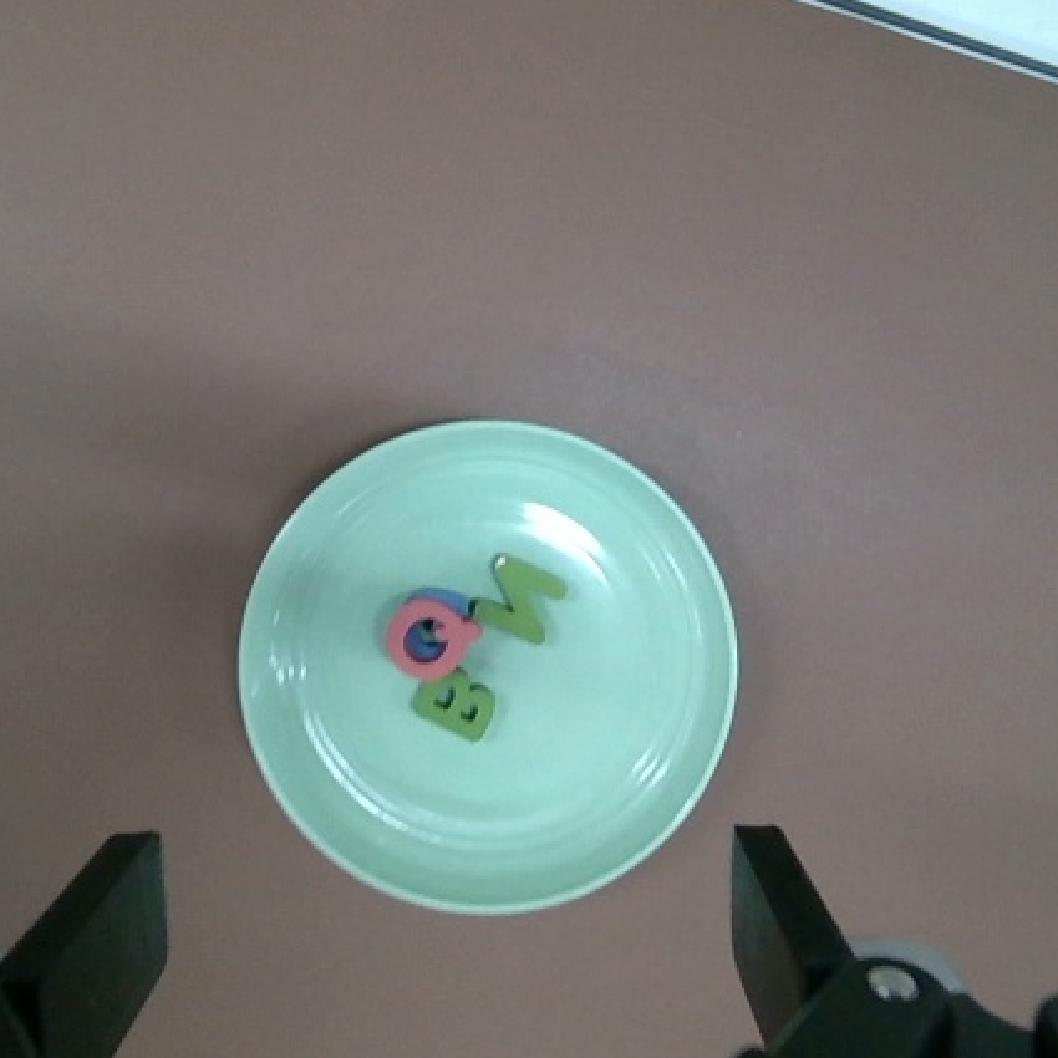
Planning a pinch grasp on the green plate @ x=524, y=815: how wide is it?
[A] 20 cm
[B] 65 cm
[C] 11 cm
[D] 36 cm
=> A
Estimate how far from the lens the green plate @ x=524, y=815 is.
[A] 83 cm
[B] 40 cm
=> B
